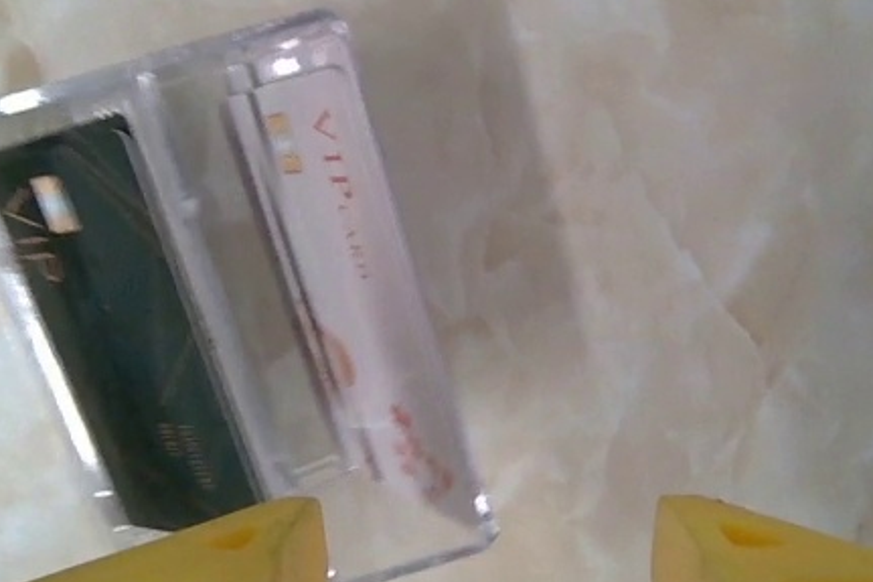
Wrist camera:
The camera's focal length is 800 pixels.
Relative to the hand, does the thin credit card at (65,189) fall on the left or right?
left

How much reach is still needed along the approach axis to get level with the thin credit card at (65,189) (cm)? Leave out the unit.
6.8

